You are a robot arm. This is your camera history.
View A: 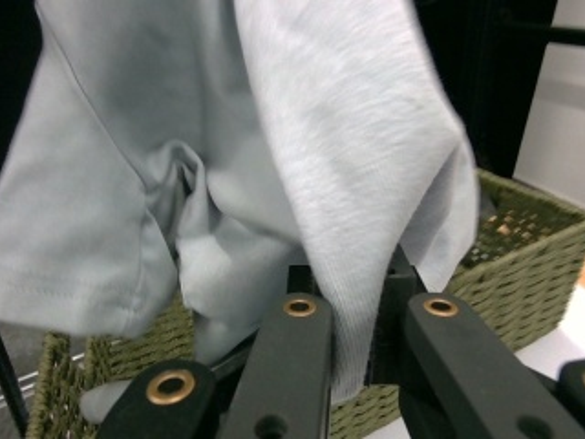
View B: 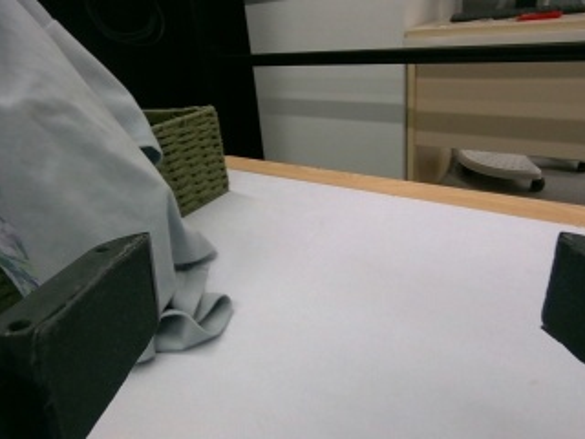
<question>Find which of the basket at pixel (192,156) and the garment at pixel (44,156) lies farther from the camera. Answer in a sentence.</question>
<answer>Comparing the garment at pixel (44,156) and the basket at pixel (192,156), the more distant object is the basket.</answer>
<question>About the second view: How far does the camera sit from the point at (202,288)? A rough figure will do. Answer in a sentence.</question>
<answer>The point at (202,288) sits 368 mm from the camera.</answer>
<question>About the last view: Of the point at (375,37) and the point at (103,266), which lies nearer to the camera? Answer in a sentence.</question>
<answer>Of the point at (375,37) and the point at (103,266), the shallower in depth is the point at (103,266).</answer>
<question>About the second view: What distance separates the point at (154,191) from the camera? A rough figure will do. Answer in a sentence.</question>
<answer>Along the camera's viewing axis, the point at (154,191) is 318 mm out.</answer>
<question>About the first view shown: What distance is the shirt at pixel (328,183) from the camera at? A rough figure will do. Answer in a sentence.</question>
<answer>In camera coordinates, the shirt at pixel (328,183) has a depth of 86 mm.</answer>
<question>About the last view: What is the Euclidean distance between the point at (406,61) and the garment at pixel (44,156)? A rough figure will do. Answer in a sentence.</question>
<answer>Taking depth into account, the point at (406,61) and the garment at pixel (44,156) are 1087 mm apart.</answer>
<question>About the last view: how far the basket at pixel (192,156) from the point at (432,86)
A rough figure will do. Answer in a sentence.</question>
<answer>Between the basket at pixel (192,156) and the point at (432,86), the distance is 1214 mm.</answer>
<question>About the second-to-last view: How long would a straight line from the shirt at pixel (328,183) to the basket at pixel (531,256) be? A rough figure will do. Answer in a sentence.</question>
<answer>The actual distance between the shirt at pixel (328,183) and the basket at pixel (531,256) is close to 239 mm.</answer>
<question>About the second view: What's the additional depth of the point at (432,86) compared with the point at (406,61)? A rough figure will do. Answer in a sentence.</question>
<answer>The additional distance from the camera to the point at (432,86), beyond the point at (406,61), is 309 mm.</answer>
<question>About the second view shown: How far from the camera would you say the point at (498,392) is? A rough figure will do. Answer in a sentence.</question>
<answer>Looking through the camera, the point at (498,392) is about 235 mm away.</answer>
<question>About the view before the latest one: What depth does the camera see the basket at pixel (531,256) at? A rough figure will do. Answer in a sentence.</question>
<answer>Looking through the camera, the basket at pixel (531,256) is about 264 mm away.</answer>
